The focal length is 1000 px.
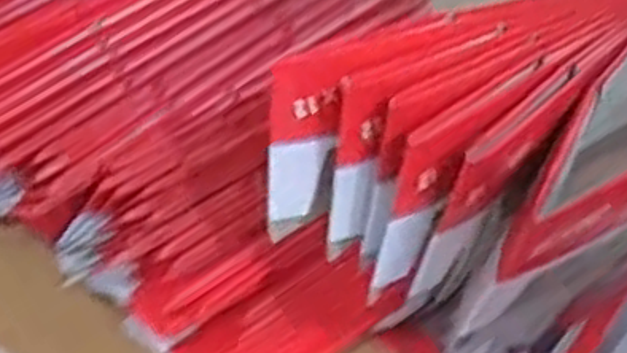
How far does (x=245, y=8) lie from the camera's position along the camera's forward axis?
0.735 meters

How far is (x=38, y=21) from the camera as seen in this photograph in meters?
0.683

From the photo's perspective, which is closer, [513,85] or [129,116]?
[513,85]

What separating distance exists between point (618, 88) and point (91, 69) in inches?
13.32

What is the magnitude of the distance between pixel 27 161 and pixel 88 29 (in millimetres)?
111

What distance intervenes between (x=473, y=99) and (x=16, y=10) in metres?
0.357

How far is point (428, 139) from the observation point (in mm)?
459

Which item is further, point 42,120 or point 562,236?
point 42,120

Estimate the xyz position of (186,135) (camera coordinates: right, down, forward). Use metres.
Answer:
(-0.085, -0.027, 0.669)

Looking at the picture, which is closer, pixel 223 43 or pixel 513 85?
pixel 513 85

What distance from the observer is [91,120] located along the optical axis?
652mm

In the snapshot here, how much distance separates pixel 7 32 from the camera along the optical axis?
67.4 centimetres

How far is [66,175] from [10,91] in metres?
0.070

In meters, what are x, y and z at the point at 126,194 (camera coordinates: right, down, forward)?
(-0.117, 0.011, 0.618)

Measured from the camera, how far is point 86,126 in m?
0.648

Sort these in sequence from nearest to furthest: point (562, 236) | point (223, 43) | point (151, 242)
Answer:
point (562, 236), point (151, 242), point (223, 43)

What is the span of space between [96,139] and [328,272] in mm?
175

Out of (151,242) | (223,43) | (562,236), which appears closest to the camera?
(562,236)

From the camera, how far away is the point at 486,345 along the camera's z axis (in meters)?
0.593

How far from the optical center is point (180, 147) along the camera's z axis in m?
0.660

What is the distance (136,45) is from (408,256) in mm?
294

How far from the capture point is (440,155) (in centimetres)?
46.6

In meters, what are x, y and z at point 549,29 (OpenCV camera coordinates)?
(0.122, -0.076, 0.530)
